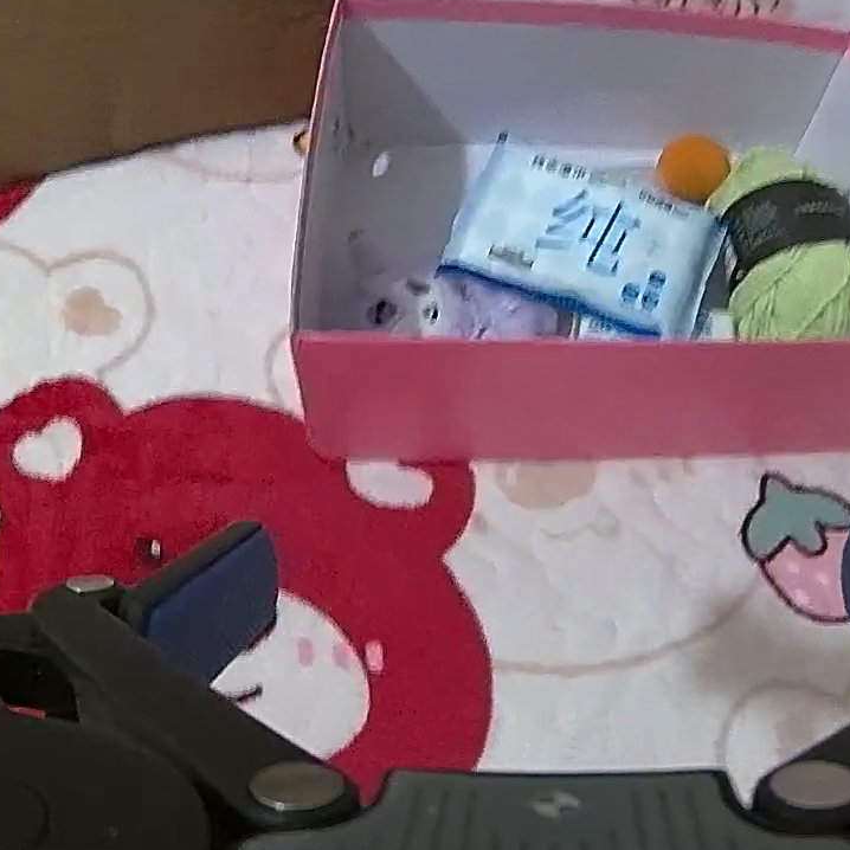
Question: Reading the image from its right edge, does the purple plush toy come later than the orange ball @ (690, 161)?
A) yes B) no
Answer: A

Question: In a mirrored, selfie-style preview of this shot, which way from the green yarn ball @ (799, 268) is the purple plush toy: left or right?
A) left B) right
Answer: B

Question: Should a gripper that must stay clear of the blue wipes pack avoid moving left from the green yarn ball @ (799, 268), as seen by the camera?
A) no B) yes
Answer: B

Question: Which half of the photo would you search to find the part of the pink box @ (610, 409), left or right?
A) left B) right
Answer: B

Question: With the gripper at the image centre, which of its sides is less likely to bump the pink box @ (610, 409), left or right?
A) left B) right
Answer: A

